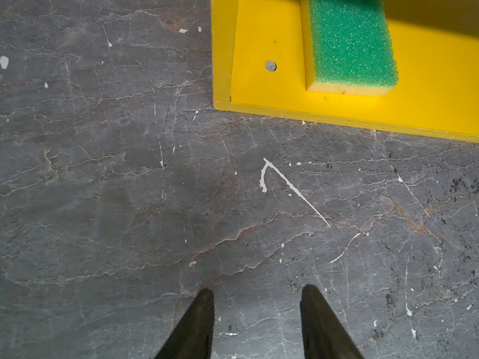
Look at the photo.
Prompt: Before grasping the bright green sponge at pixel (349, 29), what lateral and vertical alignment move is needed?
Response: 3.0 inches right and 3.8 inches up should do it.

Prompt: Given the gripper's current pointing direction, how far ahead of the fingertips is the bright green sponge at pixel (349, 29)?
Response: Approximately 6.1 inches.

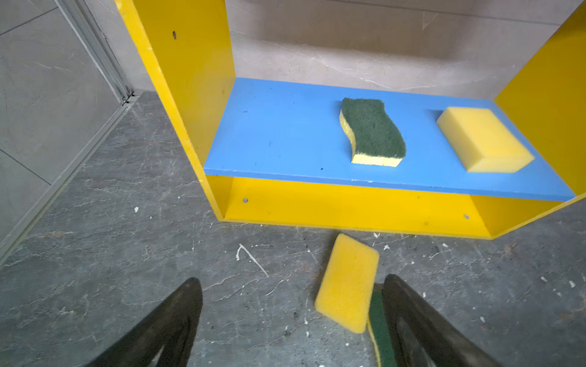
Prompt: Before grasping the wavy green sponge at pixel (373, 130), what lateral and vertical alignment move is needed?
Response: 4.5 inches right and 0.4 inches up should do it.

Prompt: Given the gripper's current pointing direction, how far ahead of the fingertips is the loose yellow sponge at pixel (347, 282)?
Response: Approximately 5.5 inches.

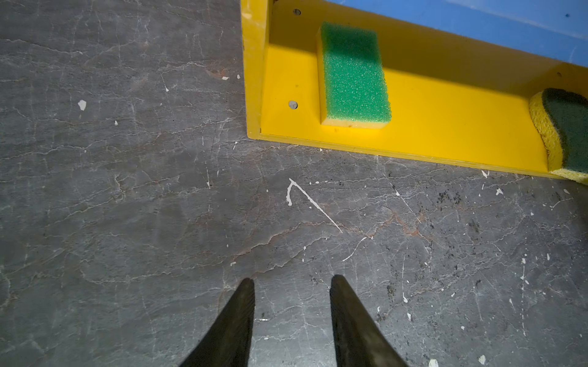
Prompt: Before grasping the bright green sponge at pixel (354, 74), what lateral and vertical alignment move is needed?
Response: 2.6 inches right and 3.1 inches up should do it.

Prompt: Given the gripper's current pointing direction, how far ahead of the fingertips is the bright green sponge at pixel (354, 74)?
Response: Approximately 6.8 inches.

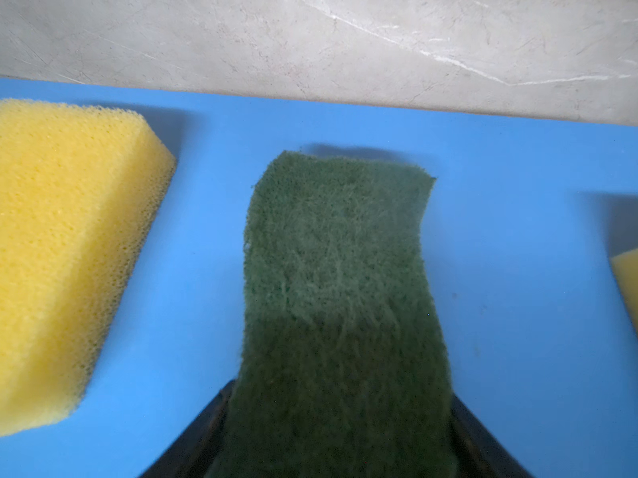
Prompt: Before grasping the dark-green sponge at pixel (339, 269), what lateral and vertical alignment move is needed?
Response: 0.1 inches right and 1.5 inches up should do it.

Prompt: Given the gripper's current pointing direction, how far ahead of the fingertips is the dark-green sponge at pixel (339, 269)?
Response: Approximately 0.6 inches.

